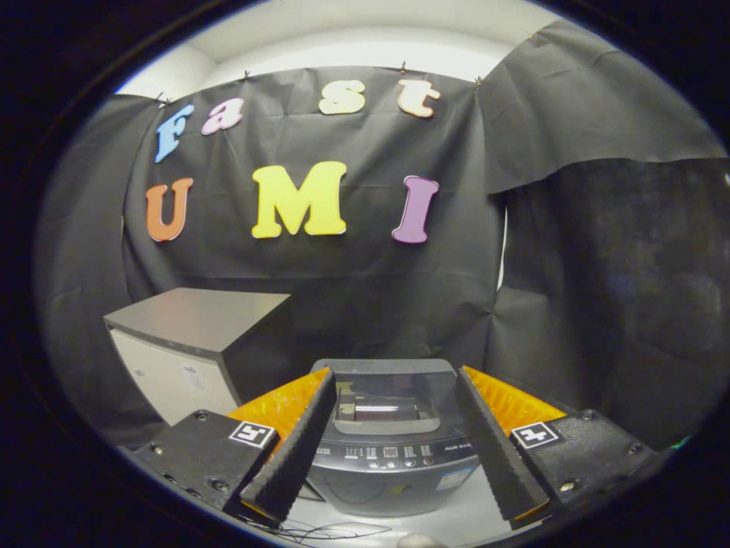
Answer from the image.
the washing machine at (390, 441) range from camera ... 38.4 centimetres
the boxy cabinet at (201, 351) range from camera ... 27.3 centimetres
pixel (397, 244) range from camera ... 79.8 centimetres
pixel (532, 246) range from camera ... 69.5 centimetres
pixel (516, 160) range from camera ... 62.0 centimetres
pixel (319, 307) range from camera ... 82.3 centimetres
